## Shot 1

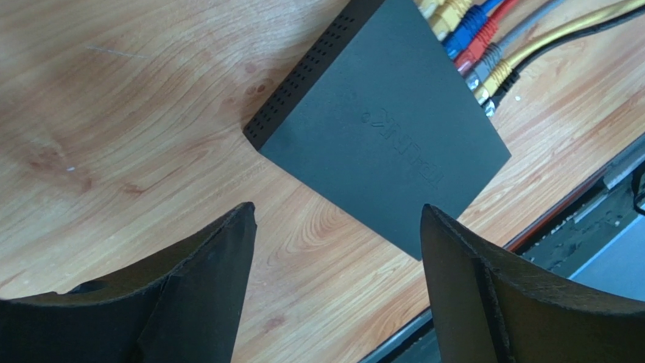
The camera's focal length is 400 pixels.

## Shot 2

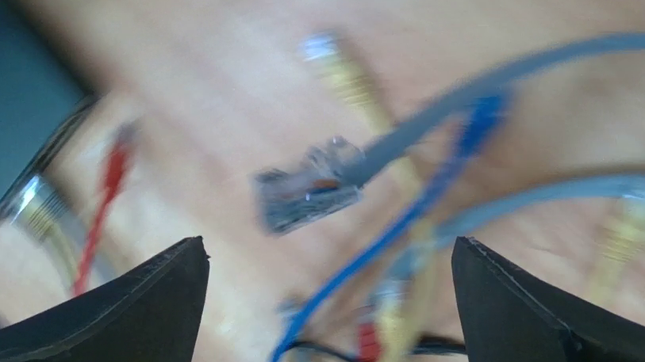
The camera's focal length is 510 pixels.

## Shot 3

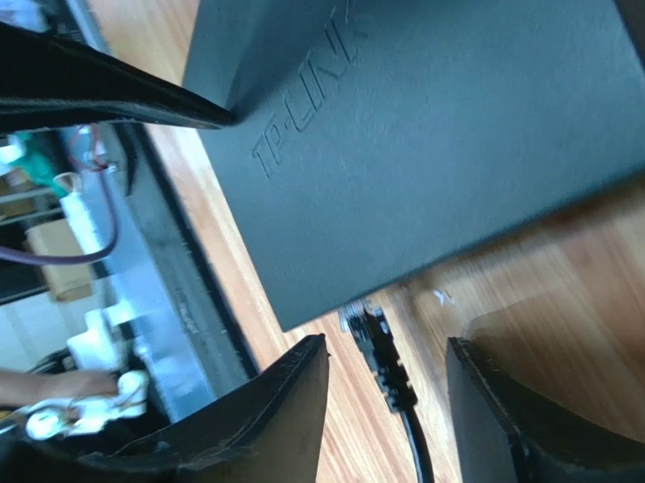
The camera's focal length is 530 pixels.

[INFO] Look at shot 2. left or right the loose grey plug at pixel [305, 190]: Left.
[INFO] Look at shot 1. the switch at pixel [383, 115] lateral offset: 2 centimetres to the right.
